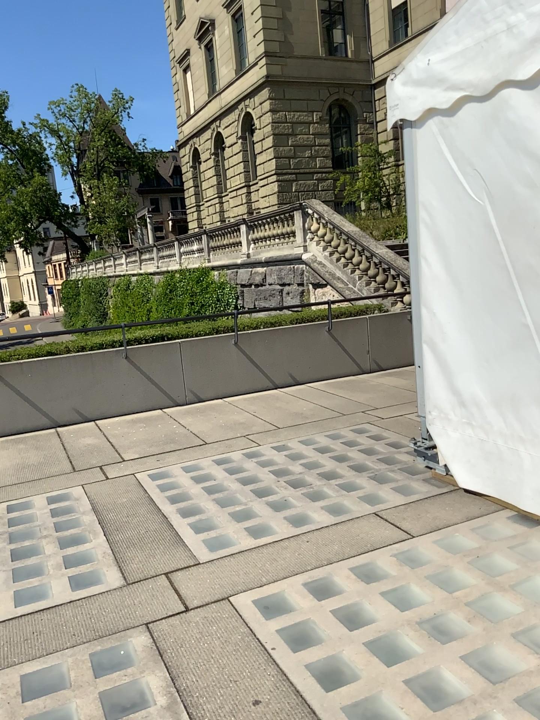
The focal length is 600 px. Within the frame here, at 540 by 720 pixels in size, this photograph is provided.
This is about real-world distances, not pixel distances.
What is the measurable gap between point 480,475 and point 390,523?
2.24 ft

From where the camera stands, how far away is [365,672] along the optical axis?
89.4 inches

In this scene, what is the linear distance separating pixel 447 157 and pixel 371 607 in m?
2.58

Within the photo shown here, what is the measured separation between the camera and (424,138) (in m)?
3.75

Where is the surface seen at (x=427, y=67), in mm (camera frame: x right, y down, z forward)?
(966, -1731, 3629)

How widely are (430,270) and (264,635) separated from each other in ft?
8.15

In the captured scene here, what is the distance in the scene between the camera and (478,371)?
3.67 metres

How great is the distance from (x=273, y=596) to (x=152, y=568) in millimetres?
768

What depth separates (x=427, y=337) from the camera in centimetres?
399

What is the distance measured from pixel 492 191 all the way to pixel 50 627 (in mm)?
3164

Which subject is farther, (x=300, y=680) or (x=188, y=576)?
(x=188, y=576)

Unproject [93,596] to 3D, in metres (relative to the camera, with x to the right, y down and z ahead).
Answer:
(-0.88, 1.22, 2.98)

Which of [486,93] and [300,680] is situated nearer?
[300,680]

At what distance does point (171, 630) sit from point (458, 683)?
3.99 ft

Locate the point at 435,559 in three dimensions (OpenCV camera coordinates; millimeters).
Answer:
(857, 1064, 3057)

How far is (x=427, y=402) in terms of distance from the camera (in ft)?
13.3

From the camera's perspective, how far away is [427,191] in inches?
151

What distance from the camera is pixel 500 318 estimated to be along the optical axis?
343 cm

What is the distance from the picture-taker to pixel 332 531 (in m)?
3.49

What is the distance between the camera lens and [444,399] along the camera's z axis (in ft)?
13.0
